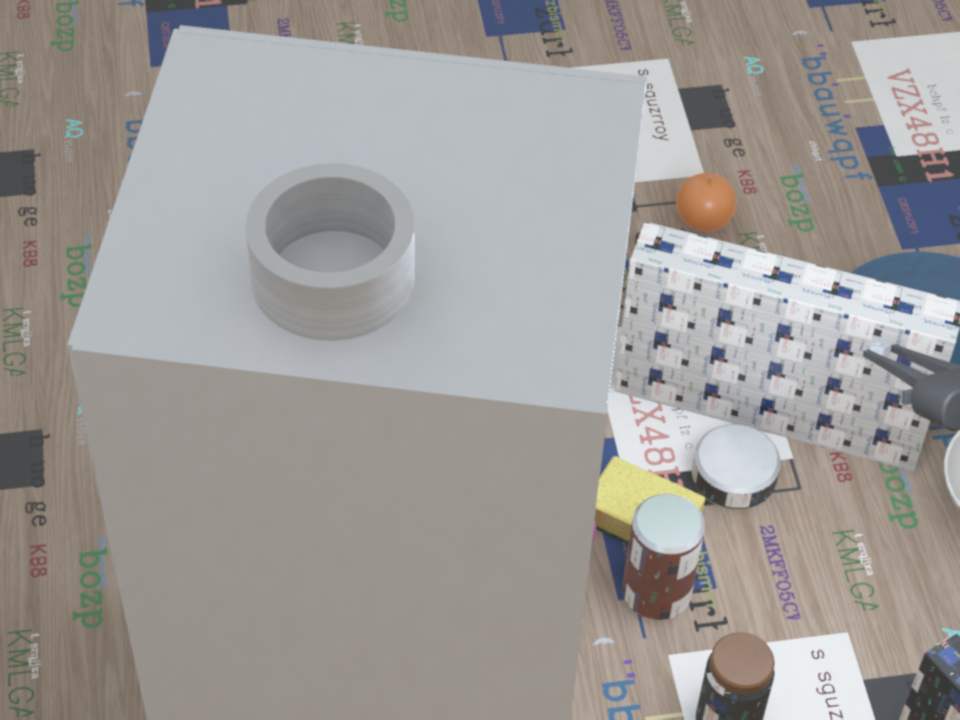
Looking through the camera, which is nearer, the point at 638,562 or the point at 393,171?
the point at 393,171

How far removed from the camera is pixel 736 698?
176.7 cm

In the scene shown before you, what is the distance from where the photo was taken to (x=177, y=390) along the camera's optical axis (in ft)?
3.953

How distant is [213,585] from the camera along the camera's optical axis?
1.370m

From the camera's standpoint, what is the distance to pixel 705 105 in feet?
7.751

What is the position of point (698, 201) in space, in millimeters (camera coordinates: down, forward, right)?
(-171, 2194, 235)

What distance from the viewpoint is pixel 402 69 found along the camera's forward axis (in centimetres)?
134.3

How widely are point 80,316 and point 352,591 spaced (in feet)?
0.912

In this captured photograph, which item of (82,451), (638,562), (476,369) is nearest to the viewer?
(476,369)

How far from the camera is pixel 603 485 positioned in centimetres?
197.5

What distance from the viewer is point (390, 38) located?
7.944ft

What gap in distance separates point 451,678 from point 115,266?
1.295 ft

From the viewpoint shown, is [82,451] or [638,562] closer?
[638,562]

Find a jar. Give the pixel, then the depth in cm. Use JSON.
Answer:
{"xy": [737, 679], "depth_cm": 175.8}

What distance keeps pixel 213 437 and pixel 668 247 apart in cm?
80.1

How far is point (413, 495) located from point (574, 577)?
125 millimetres

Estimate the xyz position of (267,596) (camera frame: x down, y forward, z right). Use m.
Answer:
(0.159, 1.372, -0.143)

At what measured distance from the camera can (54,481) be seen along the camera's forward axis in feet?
6.589
